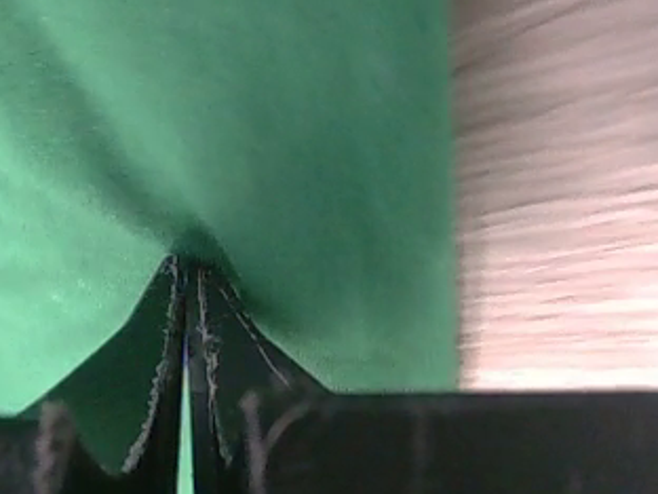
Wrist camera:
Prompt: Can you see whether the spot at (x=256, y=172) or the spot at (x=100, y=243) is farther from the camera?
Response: the spot at (x=100, y=243)

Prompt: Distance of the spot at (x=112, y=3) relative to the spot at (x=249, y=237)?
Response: 4.2 centimeters

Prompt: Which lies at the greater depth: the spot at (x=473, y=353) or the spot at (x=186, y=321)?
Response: the spot at (x=473, y=353)

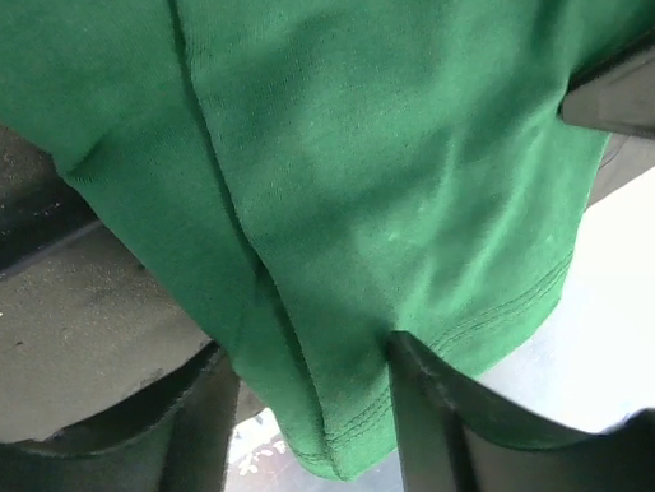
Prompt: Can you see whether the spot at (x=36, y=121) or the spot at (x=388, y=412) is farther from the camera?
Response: the spot at (x=388, y=412)

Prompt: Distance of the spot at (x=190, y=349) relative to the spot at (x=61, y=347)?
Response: 3.7 centimeters

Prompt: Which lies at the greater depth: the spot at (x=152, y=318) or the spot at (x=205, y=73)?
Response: the spot at (x=152, y=318)

